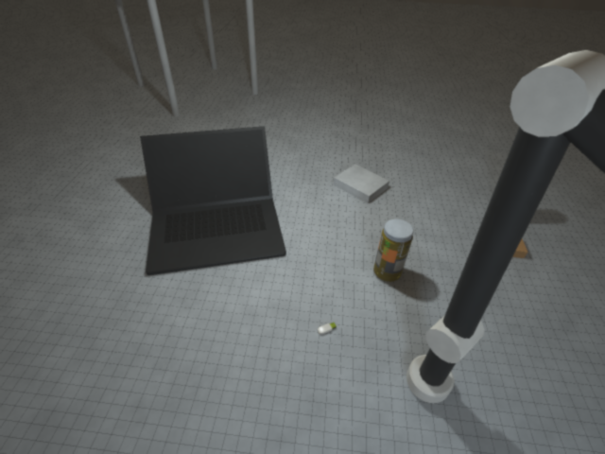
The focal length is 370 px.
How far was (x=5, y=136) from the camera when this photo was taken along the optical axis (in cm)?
133.6

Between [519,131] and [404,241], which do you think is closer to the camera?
[519,131]

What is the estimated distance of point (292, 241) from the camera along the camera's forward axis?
38.23 inches

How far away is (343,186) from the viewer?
1134 mm

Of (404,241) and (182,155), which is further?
(182,155)

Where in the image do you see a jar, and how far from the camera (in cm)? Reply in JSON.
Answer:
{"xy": [393, 250], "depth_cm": 80.0}

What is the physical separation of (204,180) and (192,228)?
150 millimetres

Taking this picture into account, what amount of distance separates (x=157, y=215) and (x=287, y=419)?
649 mm

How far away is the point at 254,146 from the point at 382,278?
0.517m

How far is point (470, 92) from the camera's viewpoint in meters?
1.735

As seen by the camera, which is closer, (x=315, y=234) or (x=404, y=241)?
(x=404, y=241)

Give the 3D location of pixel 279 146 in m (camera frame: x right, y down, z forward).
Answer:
(-0.084, -0.294, 1.331)

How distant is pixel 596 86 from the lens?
0.304m

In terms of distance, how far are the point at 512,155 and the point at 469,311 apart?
0.235 m

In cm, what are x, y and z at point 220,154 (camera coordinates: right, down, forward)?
(-23.2, -20.5, 104.0)

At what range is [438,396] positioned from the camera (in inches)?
25.55

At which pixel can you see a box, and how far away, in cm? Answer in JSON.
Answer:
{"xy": [361, 183], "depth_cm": 112.3}

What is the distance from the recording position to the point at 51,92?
1.628 m

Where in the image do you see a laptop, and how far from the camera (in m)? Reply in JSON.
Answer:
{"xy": [210, 200], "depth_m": 1.052}

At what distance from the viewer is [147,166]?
1008 millimetres
